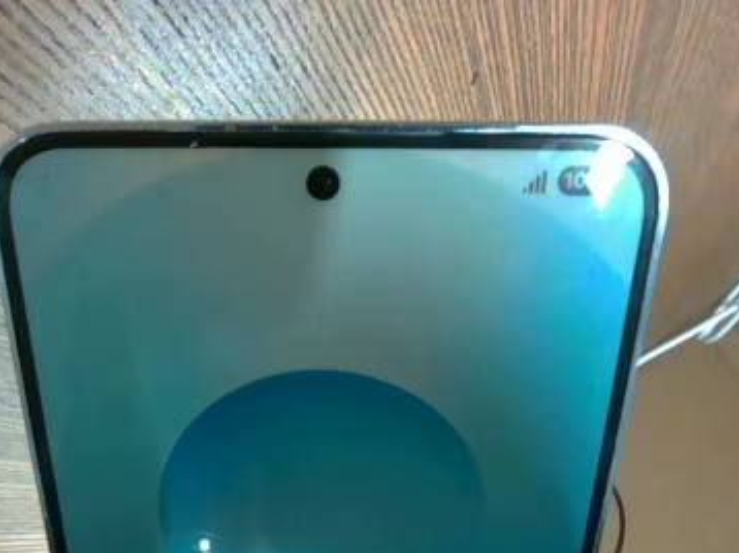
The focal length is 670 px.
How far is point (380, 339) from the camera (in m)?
0.076
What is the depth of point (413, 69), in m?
0.159
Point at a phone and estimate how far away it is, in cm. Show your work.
Location: (325, 306)
Endpoints: (29, 433), (618, 433)
Span in pixels = 618 − 29 = 589 px
Physical span ≈ 7.0 cm
Distance from the camera = focal length × physical span ÷ span in pixels = 670 × 7.0 ÷ 589 = 8.0 cm
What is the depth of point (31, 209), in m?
0.071
